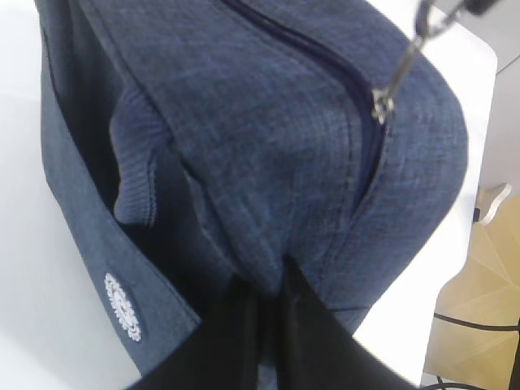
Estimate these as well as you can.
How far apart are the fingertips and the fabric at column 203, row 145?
About 5.0 cm straight-line.
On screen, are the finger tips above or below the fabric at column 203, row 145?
The finger tips appear below the fabric at column 203, row 145 in the photo.
